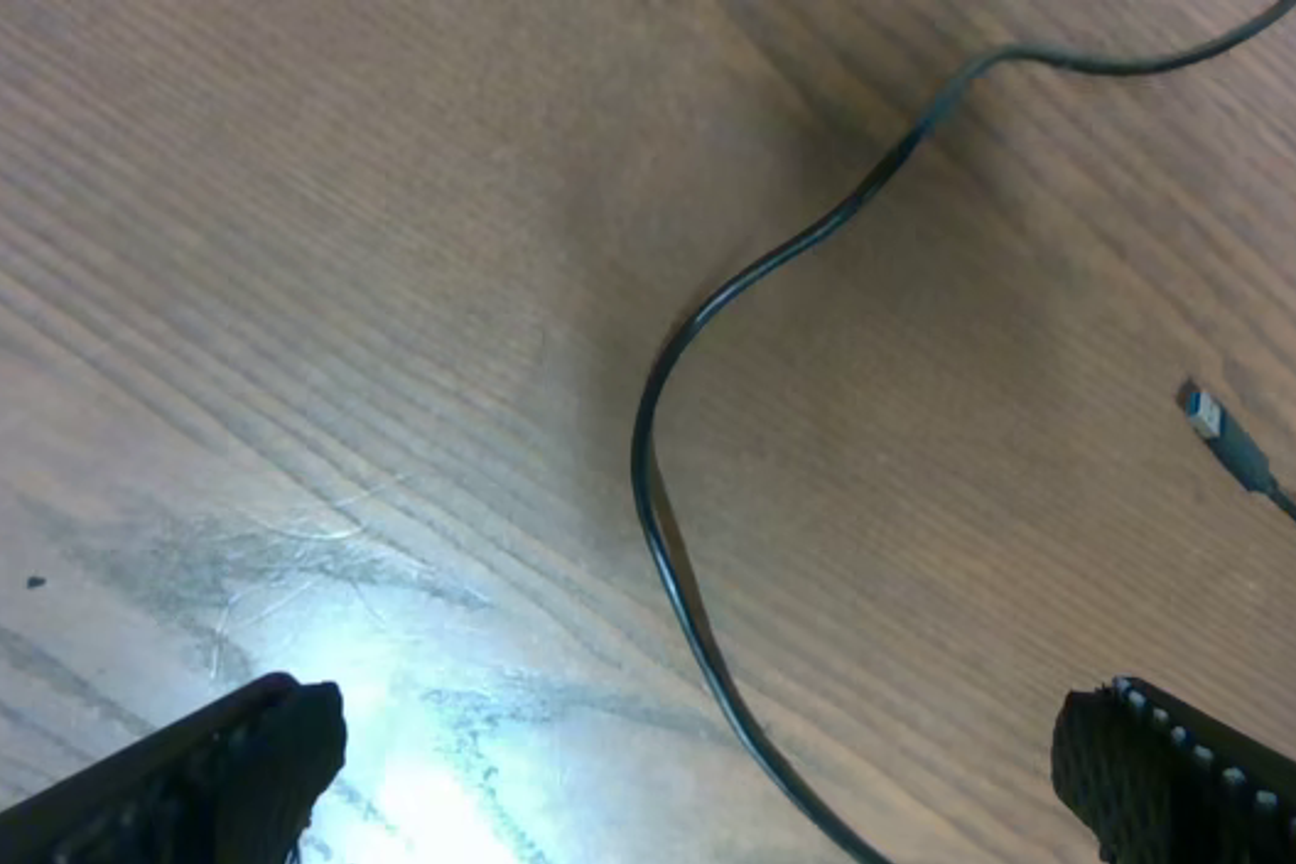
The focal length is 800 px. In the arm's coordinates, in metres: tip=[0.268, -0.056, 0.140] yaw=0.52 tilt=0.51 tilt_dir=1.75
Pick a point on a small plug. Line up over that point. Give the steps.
Small plug: at (1226, 438)
Spot straight below the gripper: (608, 564)
Offset right in the image ≈ 0.215 m
Offset up in the image ≈ 0.041 m
Image right, in the arm's axes = (cos(yaw), sin(yaw)) = (cos(0.52), sin(0.52)) = (0.868, 0.497)
Image up, in the arm's axes = (-sin(yaw), cos(yaw)) = (-0.497, 0.868)
Move = offset right · image right + offset up · image up = 0.215 · (0.868, 0.497) + 0.041 · (-0.497, 0.868) = (0.166, 0.142) m
Target = tip + move = (0.268, -0.056) + (0.166, 0.142) = (0.434, 0.086) m
Distance to move = √(0.166² + 0.142²) = 0.218 m
Lined up before the move (within 0.02 m)? 0.218 ≥ 0.02, so no
